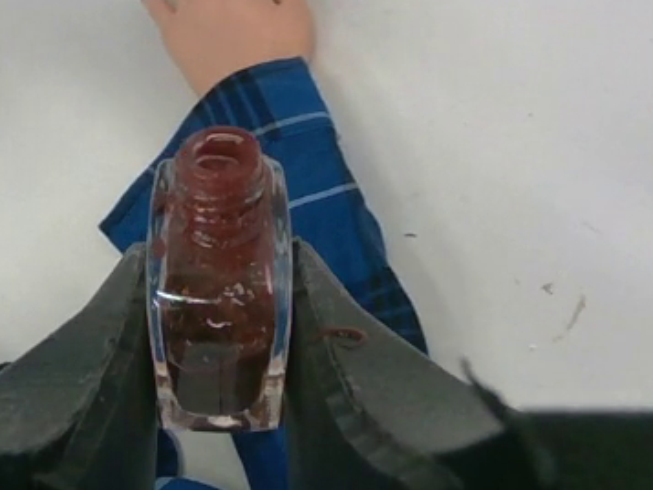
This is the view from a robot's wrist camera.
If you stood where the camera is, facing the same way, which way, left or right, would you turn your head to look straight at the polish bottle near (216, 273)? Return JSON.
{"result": "left"}
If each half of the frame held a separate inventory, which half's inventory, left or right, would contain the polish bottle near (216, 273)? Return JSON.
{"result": "left"}
